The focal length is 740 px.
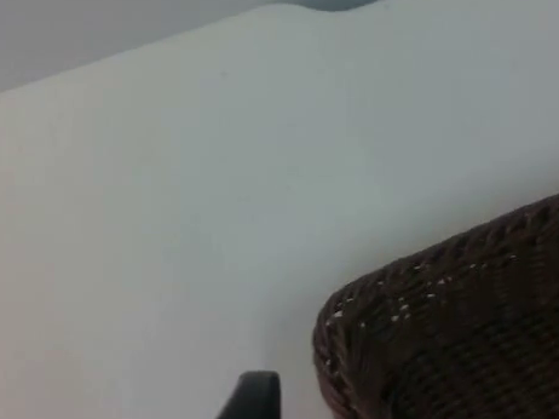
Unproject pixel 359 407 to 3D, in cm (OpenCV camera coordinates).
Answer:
(3.6, 8.8, 32.7)

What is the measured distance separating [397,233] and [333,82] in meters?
0.12

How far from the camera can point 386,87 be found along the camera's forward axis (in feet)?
1.60

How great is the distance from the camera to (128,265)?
44.4 cm

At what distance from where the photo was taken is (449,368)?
15.29 inches

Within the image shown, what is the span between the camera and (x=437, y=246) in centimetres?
36.0

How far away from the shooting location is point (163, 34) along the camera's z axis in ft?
1.70

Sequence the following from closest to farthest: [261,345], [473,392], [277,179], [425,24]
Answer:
[473,392], [261,345], [277,179], [425,24]

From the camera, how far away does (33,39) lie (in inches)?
18.80

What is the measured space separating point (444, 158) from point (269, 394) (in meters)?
0.36

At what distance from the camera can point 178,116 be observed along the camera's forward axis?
1.609ft

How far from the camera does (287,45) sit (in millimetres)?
511

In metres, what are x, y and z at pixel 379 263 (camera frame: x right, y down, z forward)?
(0.059, 0.032, 0.433)

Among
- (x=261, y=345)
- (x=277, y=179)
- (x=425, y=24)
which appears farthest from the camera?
(x=425, y=24)

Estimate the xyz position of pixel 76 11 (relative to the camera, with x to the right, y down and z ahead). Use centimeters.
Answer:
(-12.6, -12.3, 47.1)

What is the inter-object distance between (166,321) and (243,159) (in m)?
0.12

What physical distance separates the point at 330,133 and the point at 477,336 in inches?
6.28

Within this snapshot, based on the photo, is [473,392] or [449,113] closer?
[473,392]

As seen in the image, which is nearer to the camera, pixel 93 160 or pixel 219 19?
pixel 93 160

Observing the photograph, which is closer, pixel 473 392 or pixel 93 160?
pixel 473 392

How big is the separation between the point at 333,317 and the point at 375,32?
0.790 ft

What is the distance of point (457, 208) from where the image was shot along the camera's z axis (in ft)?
1.46

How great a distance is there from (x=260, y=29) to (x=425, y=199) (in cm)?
17.1
